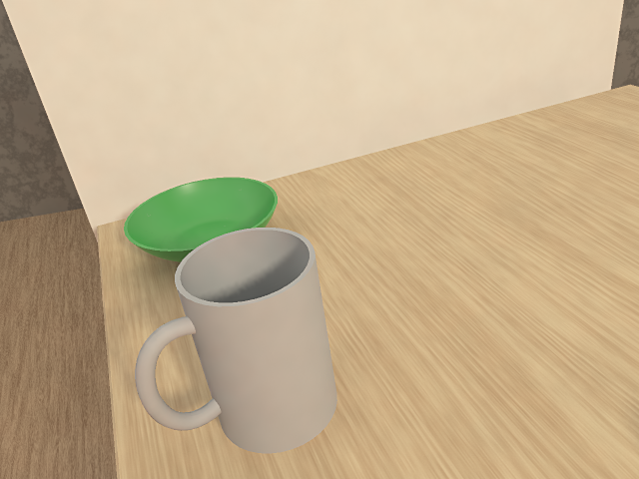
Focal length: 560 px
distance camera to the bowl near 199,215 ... 59.1 cm
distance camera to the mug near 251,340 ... 28.6 cm
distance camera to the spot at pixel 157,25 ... 59.2 cm
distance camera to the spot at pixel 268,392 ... 30.6 cm
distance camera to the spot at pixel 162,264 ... 53.1 cm
